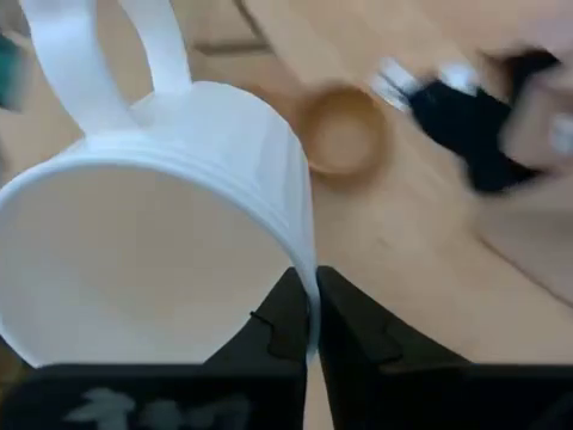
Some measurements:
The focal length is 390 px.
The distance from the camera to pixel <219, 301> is 0.151 m.
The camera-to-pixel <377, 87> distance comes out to 0.407 m.
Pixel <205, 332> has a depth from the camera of 0.145 m.
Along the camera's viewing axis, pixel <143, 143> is 0.084 m out.
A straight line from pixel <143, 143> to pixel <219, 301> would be 0.083 m long.
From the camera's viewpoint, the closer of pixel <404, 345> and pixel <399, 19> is pixel <404, 345>.
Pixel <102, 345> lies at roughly 0.128 m from the camera.
